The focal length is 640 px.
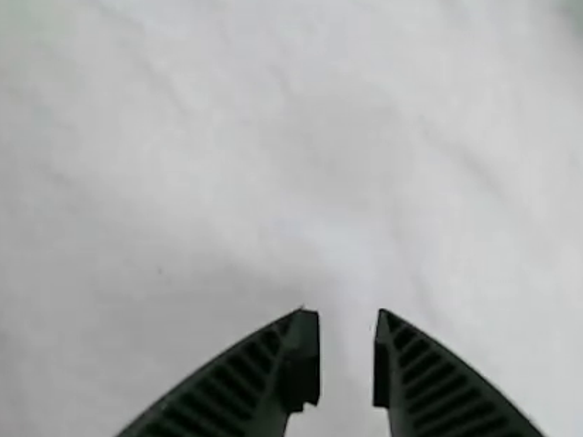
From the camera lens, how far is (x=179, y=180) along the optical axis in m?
0.16

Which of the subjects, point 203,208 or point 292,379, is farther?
point 203,208

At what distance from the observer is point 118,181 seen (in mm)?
162

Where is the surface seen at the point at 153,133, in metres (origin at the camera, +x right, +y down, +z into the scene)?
(-0.033, -0.020, 0.159)

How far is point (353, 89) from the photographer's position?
14.7 centimetres

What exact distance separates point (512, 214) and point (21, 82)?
0.12m

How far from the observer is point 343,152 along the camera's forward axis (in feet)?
0.49

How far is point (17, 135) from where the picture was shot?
0.543 ft

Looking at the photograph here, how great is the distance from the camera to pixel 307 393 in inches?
4.66

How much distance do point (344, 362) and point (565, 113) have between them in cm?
7.6

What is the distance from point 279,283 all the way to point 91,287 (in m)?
0.05

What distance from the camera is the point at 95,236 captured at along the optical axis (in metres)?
0.16

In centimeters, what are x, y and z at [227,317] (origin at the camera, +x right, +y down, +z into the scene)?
(-1.6, 2.4, 15.8)

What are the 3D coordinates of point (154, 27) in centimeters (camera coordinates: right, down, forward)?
(-3.2, -4.5, 15.6)

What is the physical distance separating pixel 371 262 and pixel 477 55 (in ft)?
0.17

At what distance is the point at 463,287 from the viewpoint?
145mm

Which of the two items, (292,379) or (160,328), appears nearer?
(292,379)

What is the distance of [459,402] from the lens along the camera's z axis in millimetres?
96

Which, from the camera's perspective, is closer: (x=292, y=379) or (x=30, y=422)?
(x=292, y=379)

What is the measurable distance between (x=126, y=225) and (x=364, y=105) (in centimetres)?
6.5

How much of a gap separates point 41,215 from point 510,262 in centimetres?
11.5
